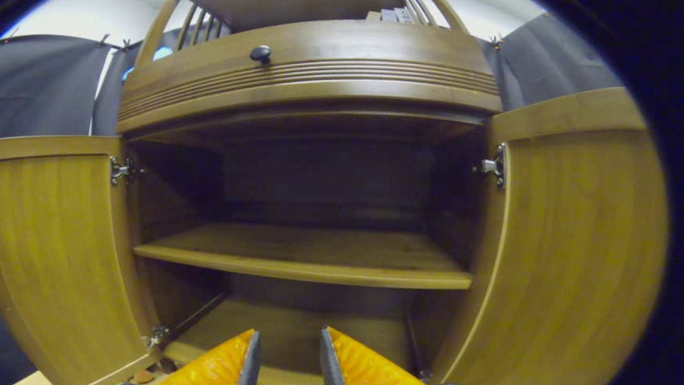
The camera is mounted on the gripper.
[request] Okay, the surface at (395, 174) versus the surface at (285, 249): which one's closer to the camera?
[reply] The surface at (285, 249) is closest.
[request] Identify whichever of the surface at (339, 192) and the surface at (107, 209) lies farther from the camera.
[reply] Farther: the surface at (339, 192)
[request] Need to know how much deeper the surface at (445, 325) is than the surface at (475, 378). No need to be exact.
[reply] Looks like 14 centimeters.
[request] Guess how far the surface at (99, 253) is from the lens. No need to be exact.
[reply] It's roughly 24 centimeters from the lens.
